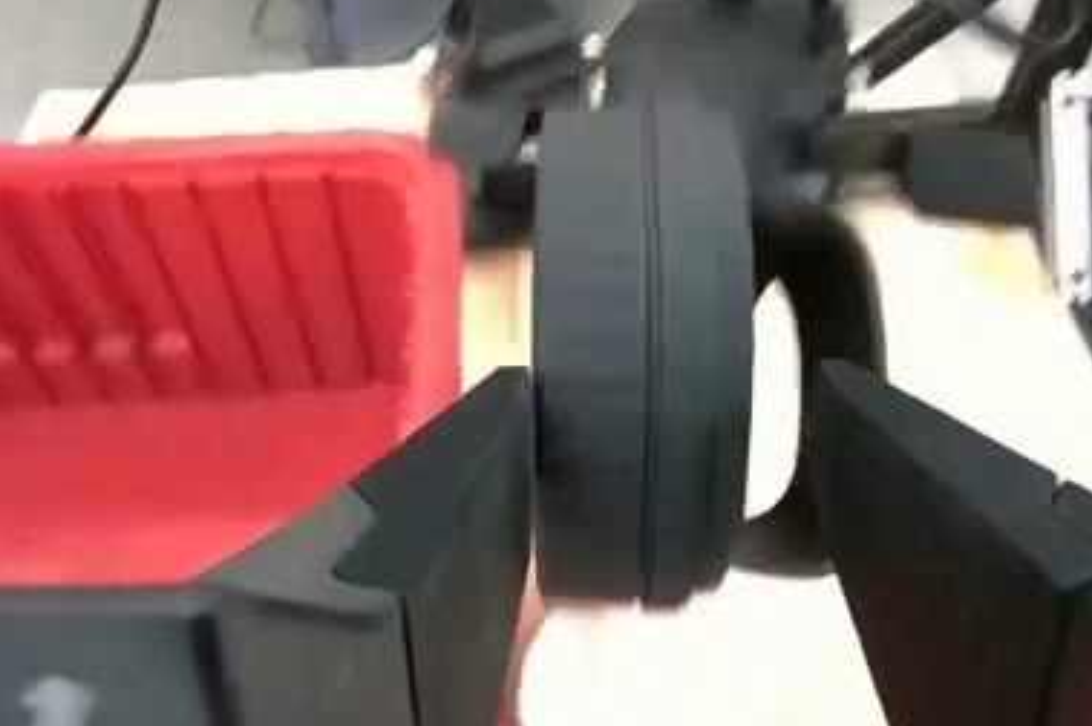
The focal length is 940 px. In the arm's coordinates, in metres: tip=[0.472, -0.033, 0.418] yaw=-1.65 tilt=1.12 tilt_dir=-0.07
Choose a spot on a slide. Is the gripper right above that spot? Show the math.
Slide: at (643, 370)
Where the gripper would land: (683, 410)
Error right in the picture ≈ -0.004 m
Error up in the picture ≈ 0.001 m
Picture right, in the arm's axes = (cos(yaw), sin(yaw)) = (cos(-1.65), sin(-1.65)) = (-0.079, -0.997)
Picture up, in the arm's axes = (-sin(yaw), cos(yaw)) = (0.997, -0.079)
Move = error right * picture right + error up * picture up = -0.004 * (-0.079, -0.997) + 0.001 * (0.997, -0.079) = (0.001, 0.004) m
Goal = tip + move = (0.472, -0.033) + (0.001, 0.004) = (0.473, -0.029) m
Distance to move = sqrt(0.001^2 + 0.004^2) = 0.004 m
Lined up (within 0.02 m)? 0.004 < 0.02, so yes
